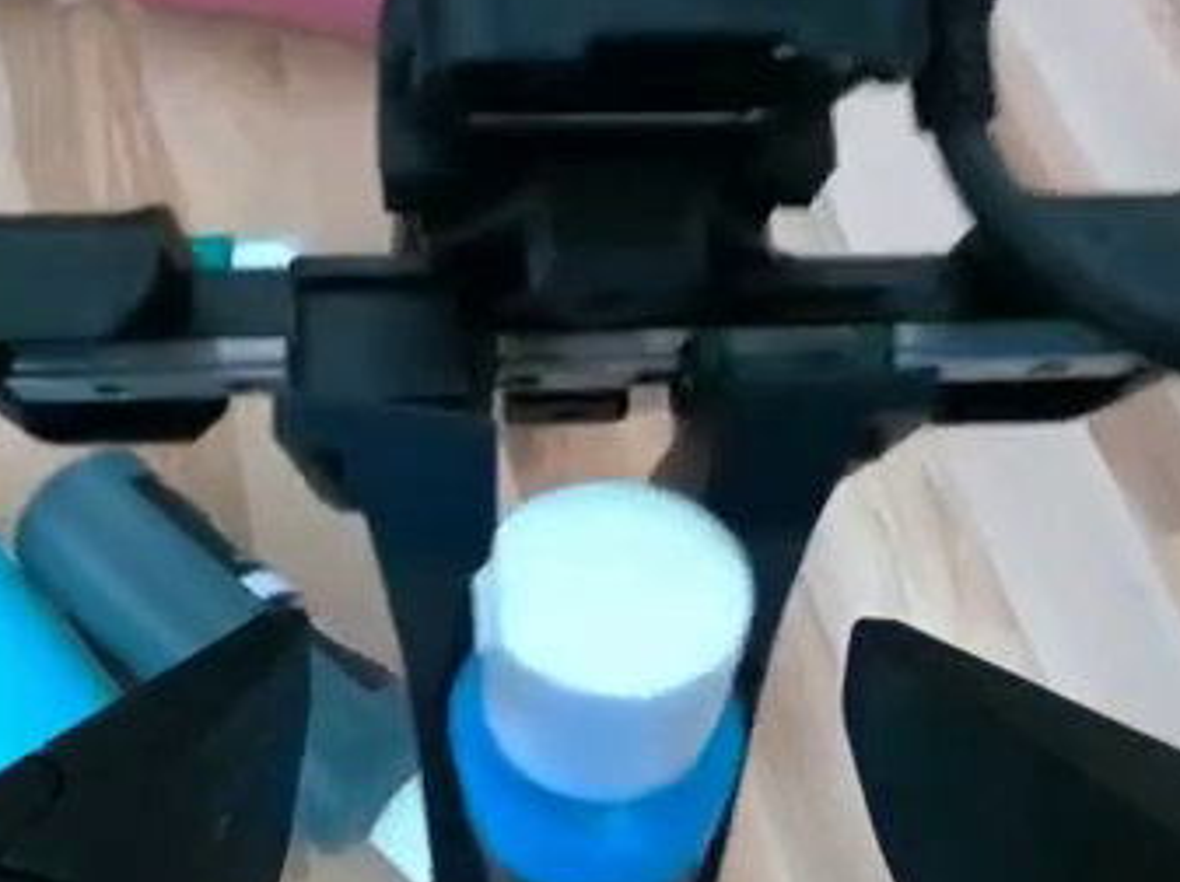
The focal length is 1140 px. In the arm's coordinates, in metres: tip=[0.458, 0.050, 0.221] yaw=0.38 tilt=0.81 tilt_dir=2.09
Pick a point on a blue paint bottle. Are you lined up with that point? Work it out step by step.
Blue paint bottle: pixel (593, 705)
Going straight down, the gripper lands at: (582, 661)
Error right in the image ≈ 0.001 m
Error up in the image ≈ -0.006 m
Image right, in the arm's axes = (cos(yaw), sin(yaw)) = (cos(0.38), sin(0.38)) = (0.929, 0.371)
Image up, in the arm's axes = (-sin(yaw), cos(yaw)) = (-0.371, 0.929)
Move = error right · image right + error up · image up = 0.001 · (0.929, 0.371) + (-0.006) · (-0.371, 0.929) = (0.003, -0.005) m
Goal = tip + move = (0.458, 0.050) + (0.003, -0.005) = (0.461, 0.045) m
Distance to move = √(0.003² + (-0.005)²) = 0.006 m
Lined up (within 0.02 m)? 0.006 < 0.02, so yes
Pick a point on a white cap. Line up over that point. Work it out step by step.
White cap: pixel (618, 579)
Going straight down, the gripper lands at: (582, 661)
Error right in the image ≈ 0.003 m
Error up in the image ≈ 0.007 m
Image right, in the arm's axes = (cos(yaw), sin(yaw)) = (cos(0.38), sin(0.38)) = (0.929, 0.371)
Image up, in the arm's axes = (-sin(yaw), cos(yaw)) = (-0.371, 0.929)
Move = error right · image right + error up · image up = 0.003 · (0.929, 0.371) + 0.007 · (-0.371, 0.929) = (0.000, 0.008) m
Goal = tip + move = (0.458, 0.050) + (0.000, 0.008) = (0.458, 0.058) m
Distance to move = √(0.000² + 0.008²) = 0.008 m
Lined up before moving (within 0.02 m)? 0.008 < 0.02, so yes
